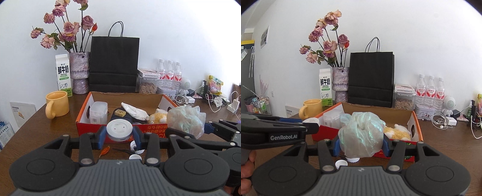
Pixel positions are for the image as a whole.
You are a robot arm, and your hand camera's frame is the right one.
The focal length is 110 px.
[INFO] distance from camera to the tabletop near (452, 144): 30.0 centimeters
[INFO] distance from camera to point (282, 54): 95.8 centimeters
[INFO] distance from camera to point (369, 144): 11.0 centimeters
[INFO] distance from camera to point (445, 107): 52.2 centimeters
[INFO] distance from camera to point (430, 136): 37.1 centimeters
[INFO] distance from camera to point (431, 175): 4.3 centimeters
